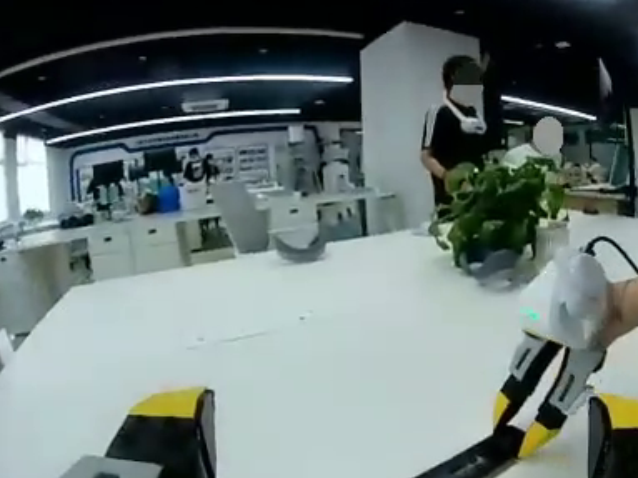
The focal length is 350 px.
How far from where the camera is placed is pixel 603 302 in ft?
0.643

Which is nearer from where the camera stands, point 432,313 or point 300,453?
point 300,453

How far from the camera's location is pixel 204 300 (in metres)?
0.826

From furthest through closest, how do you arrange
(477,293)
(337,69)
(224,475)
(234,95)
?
(234,95)
(337,69)
(477,293)
(224,475)

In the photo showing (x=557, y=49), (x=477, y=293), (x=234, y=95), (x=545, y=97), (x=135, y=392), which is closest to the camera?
(x=135, y=392)

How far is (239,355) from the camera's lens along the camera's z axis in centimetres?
55.3

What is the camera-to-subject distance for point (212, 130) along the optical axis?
4.807m

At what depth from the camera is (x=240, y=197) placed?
183.8cm

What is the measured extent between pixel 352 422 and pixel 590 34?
12.249 ft

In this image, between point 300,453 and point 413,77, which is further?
point 413,77

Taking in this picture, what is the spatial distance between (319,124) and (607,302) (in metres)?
4.878

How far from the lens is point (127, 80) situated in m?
3.702

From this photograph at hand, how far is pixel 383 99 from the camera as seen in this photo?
3.256 m

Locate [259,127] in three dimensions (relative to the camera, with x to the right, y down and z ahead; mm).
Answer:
(-913, -1566, 4846)

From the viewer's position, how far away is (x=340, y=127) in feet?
15.622

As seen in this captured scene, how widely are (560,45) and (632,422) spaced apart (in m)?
3.912

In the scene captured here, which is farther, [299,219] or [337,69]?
[337,69]

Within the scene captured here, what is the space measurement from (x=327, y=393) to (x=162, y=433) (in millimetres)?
381

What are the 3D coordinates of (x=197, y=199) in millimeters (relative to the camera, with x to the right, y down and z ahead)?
(-1129, -345, 3080)

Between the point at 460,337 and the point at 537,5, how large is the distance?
306.3 cm

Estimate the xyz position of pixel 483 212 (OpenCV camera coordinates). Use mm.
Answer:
(386, -62, 762)

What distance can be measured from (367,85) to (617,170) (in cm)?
281.4

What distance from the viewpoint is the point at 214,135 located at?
4807 mm
